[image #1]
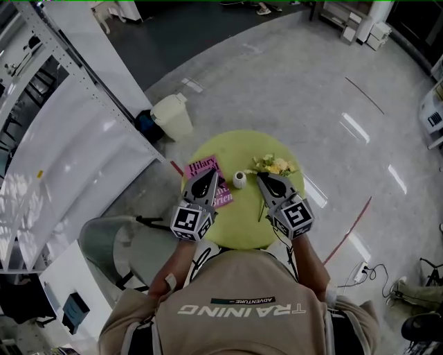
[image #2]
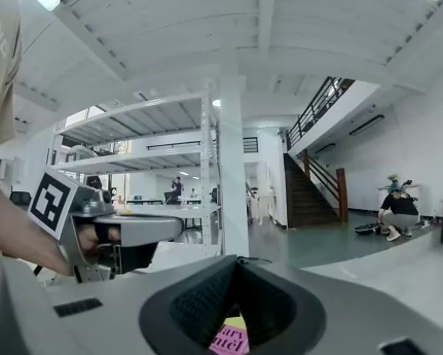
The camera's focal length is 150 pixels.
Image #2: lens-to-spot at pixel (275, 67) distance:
1.63 metres.
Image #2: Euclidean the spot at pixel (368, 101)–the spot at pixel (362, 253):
2.75 metres.
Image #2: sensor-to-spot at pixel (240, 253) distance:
1.36 metres.
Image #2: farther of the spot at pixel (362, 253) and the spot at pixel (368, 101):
The spot at pixel (368, 101).
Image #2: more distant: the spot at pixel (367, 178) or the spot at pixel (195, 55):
The spot at pixel (367, 178).
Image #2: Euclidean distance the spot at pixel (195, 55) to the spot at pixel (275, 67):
1.05 metres.
